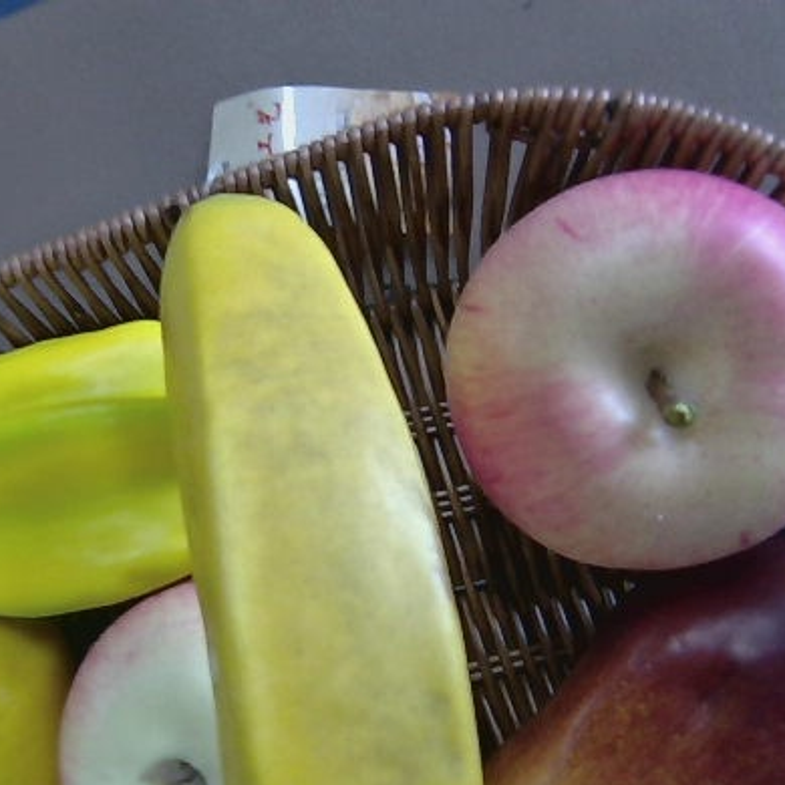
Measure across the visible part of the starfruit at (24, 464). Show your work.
Real span: about 6.5 cm
Endpoints: (4, 355), (53, 613)
Apparent span = sqrt((53 - 4)^2 + (613 - 355)^2) = 263 px
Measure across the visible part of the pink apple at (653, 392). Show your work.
Real span: about 7.7 cm
Endpoints: (653, 172), (653, 568)
Apparent span = 568 - 172 = 396 px
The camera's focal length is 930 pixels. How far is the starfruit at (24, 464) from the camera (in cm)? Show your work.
Depth = focal length * real span / apparent span = 930 * 6.5 / 263 = 23.0 cm
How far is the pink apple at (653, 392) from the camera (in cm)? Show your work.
Depth = focal length * real span / apparent span = 930 * 7.7 / 396 = 18.1 cm
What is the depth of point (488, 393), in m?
0.19
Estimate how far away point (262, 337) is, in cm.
12.2
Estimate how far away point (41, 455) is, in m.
0.21
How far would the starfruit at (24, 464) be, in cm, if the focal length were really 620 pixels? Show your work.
Depth = focal length * real span / apparent span = 620 * 6.5 / 263 = 15.3 cm
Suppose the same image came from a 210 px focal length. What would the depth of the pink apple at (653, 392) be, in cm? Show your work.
Depth = focal length * real span / apparent span = 210 * 7.7 / 396 = 4.1 cm
